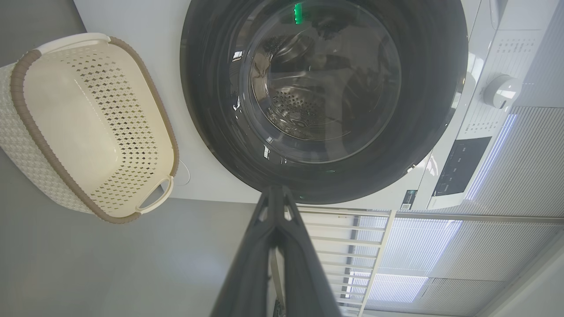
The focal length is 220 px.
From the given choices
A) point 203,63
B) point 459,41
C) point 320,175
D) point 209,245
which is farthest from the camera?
point 209,245

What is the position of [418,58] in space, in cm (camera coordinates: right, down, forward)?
(20.0, -13.9, 31.0)

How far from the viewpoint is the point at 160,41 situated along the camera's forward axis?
0.369 meters

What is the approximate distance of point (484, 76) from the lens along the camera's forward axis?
1.100 feet

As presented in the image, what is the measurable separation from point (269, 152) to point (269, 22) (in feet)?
0.780

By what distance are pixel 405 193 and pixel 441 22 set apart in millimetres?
343

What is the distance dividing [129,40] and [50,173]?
0.842ft

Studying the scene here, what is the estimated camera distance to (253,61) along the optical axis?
1.290 feet

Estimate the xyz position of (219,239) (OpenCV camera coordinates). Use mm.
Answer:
(-286, 395, 970)

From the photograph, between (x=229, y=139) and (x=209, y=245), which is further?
(x=209, y=245)

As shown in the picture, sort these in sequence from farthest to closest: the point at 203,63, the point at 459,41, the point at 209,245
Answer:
the point at 209,245 > the point at 203,63 > the point at 459,41

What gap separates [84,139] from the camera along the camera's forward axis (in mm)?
406

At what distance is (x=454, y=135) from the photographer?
0.396m

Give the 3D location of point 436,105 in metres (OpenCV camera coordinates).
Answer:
(0.242, -0.075, 0.331)

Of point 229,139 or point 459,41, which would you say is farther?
point 229,139

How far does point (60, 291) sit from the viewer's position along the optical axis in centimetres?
34.8

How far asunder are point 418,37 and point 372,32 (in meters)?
0.066

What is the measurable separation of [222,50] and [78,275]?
0.493 m

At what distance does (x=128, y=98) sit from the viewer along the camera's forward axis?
1.372 ft

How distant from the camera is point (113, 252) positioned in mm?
454

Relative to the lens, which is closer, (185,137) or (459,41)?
(459,41)

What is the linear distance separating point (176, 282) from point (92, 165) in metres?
0.456

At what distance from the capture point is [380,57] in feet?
1.115
